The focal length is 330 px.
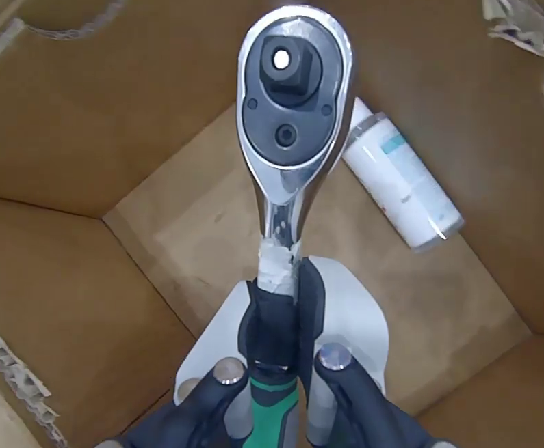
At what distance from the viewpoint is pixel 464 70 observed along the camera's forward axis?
14.7cm

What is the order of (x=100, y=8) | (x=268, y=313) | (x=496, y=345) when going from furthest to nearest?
(x=496, y=345), (x=100, y=8), (x=268, y=313)

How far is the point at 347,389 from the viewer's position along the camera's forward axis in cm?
7.3

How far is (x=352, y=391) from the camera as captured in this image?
7.2cm

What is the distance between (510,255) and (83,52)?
26.4cm

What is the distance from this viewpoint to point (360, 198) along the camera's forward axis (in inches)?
10.17

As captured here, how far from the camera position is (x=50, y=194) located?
0.207m

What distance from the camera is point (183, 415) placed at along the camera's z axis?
0.226ft

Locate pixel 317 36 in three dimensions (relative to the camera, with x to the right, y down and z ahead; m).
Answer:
(0.011, -0.046, 0.088)

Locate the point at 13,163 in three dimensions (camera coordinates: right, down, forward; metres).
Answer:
(-0.130, -0.029, 0.173)

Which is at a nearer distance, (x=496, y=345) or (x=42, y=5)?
(x=42, y=5)

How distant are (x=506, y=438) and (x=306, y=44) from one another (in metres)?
0.226

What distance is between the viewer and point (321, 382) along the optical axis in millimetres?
78

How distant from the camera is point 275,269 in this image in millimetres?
110

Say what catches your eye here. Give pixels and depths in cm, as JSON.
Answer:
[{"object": "box", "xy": [34, 112], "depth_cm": 16.2}, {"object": "ratchet wrench", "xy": [294, 106], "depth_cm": 9.1}, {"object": "white tube-shaped bottle", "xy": [399, 181], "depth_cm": 22.0}]

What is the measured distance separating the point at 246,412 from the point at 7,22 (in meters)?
0.163

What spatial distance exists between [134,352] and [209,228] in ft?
0.352

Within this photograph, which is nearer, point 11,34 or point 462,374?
point 11,34
